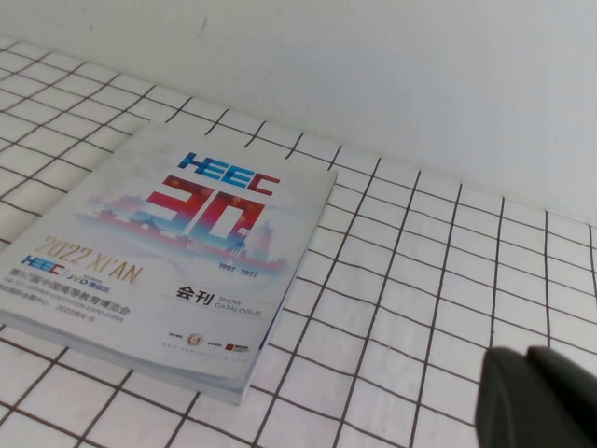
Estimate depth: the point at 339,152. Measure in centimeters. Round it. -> Around 63 centimeters.
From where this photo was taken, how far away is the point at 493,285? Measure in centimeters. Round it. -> Somewhere near 52 centimeters.
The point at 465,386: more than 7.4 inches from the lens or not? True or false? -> True
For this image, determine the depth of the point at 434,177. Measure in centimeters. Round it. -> Close to 63 centimeters.
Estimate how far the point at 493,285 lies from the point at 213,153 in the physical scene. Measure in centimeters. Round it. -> They're about 30 centimeters apart.
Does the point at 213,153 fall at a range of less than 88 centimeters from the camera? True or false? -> True
